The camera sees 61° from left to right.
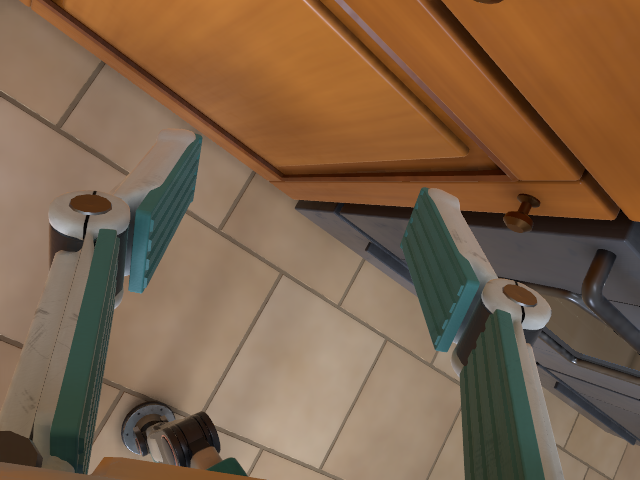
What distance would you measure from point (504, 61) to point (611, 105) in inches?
2.81

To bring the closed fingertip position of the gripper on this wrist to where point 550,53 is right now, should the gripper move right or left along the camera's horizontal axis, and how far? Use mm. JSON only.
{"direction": "right", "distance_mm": 143}

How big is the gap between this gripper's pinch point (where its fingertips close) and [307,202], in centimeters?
82.5

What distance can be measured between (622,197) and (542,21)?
0.189 metres

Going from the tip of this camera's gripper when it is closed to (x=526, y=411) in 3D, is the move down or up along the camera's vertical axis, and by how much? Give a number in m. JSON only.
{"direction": "down", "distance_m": 0.039}

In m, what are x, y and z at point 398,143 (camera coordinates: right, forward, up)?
(0.080, 0.550, 0.098)

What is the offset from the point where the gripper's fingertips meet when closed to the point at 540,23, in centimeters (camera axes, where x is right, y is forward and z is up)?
(13.0, 13.5, 11.5)

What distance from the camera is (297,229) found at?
1129 millimetres

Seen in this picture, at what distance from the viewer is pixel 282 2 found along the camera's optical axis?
1.392ft

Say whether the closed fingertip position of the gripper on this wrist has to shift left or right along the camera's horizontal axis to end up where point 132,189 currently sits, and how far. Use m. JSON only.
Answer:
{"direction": "left", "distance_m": 0.042}

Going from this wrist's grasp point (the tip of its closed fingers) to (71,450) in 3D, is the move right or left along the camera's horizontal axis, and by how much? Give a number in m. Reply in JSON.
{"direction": "left", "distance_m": 0.030}

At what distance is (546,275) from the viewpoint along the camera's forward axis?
657 millimetres

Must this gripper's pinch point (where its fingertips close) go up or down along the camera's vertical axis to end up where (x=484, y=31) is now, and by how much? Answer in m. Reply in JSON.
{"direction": "up", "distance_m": 0.122}

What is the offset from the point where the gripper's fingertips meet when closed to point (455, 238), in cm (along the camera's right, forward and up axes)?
(4.3, -1.7, -0.8)

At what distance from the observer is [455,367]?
142 mm

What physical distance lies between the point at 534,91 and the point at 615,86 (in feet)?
0.175

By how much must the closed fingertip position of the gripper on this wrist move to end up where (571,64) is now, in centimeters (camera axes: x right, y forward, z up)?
(15.5, 15.1, 9.7)

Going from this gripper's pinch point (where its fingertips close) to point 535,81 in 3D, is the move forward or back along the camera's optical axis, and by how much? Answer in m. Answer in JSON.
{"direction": "forward", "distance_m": 0.182}

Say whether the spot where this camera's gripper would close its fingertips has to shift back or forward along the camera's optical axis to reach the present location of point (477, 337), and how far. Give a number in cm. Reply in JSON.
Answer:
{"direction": "back", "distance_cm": 3.7}

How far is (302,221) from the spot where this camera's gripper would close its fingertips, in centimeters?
96.2
